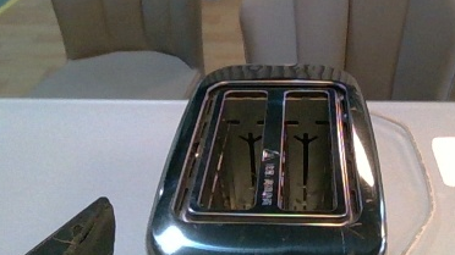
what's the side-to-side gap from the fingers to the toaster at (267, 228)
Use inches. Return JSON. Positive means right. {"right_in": -0.5}
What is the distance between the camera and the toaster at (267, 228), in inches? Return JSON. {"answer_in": 11.6}
